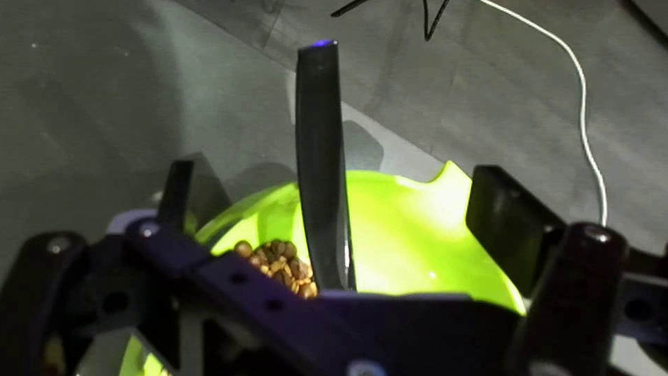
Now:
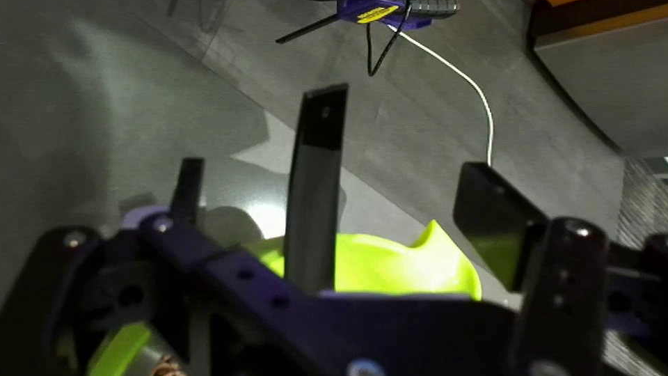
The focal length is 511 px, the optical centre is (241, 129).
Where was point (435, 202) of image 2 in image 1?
[522, 168]
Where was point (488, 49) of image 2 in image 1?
[576, 3]
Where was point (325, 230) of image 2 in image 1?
[331, 165]
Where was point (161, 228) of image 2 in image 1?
on the gripper
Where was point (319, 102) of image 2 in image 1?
[313, 56]
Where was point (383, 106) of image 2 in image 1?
[458, 73]
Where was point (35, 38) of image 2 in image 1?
[97, 29]
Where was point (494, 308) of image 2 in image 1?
on the gripper
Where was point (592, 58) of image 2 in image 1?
out of view
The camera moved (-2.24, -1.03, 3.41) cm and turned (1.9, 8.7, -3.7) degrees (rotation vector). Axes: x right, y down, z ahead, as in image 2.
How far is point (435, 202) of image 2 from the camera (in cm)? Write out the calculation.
In image 1: (522, 168)
Lens distortion: small
Without the rotation = (522, 168) rotated by (-1.9, -8.7, 3.7) degrees = (426, 196)
Parallax in x = 426 - 435 = -9 px, too small to triangulate
Depth by eye ≈ 184.1 cm
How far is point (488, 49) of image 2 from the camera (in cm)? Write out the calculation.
In image 1: (576, 3)
Lens distortion: small
Without the rotation = (576, 3) rotated by (-1.9, -8.7, 3.7) degrees = (479, 48)
Parallax in x = 479 - 488 = -9 px, too small to triangulate
Depth by eye ≈ 215.3 cm
